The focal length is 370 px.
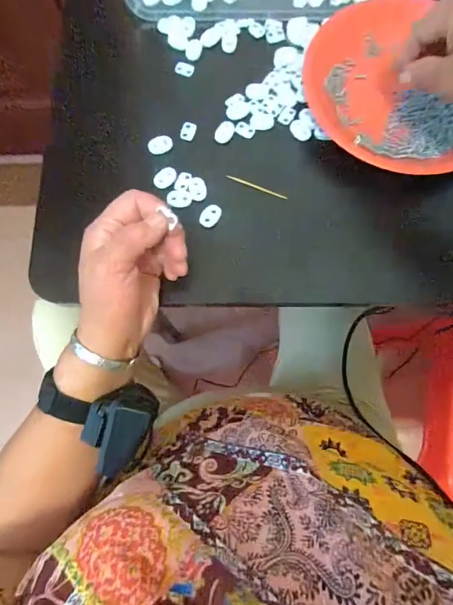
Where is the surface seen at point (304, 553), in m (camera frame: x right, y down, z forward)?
(0.040, 0.129, 0.190)

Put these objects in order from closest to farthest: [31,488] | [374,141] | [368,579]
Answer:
[368,579]
[31,488]
[374,141]

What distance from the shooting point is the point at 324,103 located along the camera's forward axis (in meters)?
0.357

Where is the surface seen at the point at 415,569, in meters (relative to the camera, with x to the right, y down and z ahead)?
(0.091, 0.129, 0.178)

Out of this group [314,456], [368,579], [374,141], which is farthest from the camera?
[374,141]

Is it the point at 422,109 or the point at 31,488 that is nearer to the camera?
the point at 31,488

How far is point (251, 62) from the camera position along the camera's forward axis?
1.242 ft

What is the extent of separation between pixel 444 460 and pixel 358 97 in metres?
0.548

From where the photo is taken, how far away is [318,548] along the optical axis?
0.622ft

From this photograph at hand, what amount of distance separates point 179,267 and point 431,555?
0.236 meters

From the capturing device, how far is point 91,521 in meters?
0.222

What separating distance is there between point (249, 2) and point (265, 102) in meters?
0.119

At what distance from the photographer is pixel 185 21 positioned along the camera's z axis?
38.3 cm

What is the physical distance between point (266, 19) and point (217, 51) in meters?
0.064

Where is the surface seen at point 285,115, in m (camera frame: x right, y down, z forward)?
(0.058, -0.184, 0.364)

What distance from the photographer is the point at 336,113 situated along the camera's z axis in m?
0.359

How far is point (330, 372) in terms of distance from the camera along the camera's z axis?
574 millimetres

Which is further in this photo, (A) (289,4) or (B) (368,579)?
(A) (289,4)

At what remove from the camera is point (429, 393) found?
634mm

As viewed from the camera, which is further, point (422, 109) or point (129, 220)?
point (422, 109)

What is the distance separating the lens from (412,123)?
13.99 inches

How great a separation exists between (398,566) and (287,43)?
449mm

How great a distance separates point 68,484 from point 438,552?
0.868 ft
